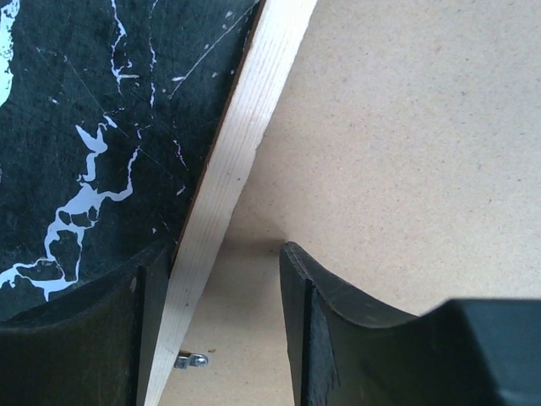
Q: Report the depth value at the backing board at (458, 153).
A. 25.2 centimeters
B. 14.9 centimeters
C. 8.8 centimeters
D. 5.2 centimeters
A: B
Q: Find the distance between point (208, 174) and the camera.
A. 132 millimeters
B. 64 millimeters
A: A
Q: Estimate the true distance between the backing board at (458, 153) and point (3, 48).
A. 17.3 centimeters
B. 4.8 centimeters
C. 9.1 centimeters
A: A
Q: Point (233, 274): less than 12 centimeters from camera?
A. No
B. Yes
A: A
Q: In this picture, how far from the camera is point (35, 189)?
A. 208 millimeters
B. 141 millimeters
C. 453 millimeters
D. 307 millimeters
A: B
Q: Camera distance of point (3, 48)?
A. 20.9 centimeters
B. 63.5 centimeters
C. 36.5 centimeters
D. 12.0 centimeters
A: D
